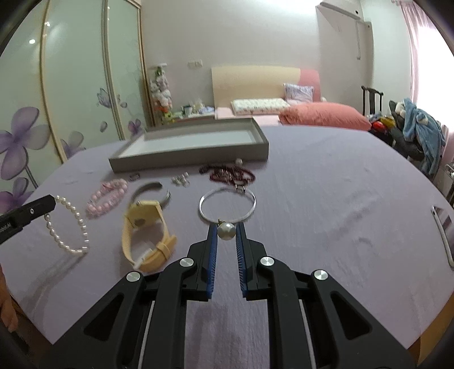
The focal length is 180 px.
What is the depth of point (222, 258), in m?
0.157
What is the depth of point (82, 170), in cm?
36.3
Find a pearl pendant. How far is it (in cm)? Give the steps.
Position in the image: (226, 230)
Opposite edges: (226, 222), (226, 240)
Span in pixels = 240 − 222 = 18 px
Actual span ≈ 1.2 cm
Depth = focal length × actual span / span in pixels = 180 × 1.2 / 18 = 12.0 cm
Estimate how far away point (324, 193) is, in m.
0.223
